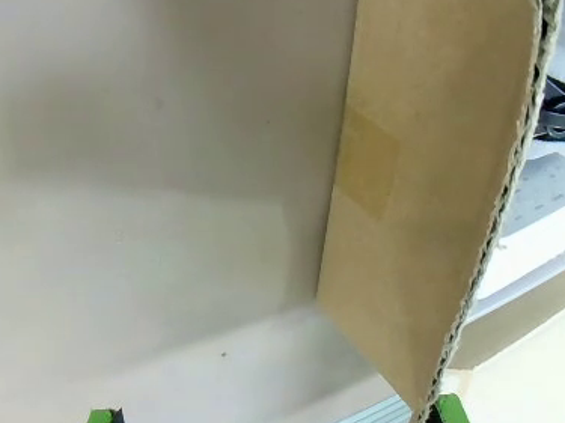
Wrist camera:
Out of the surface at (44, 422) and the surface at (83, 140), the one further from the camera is the surface at (44, 422).
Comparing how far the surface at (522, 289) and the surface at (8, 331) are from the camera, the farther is the surface at (522, 289).
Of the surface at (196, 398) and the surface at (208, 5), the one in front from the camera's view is the surface at (208, 5).
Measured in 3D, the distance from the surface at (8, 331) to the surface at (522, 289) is 33 centimetres.
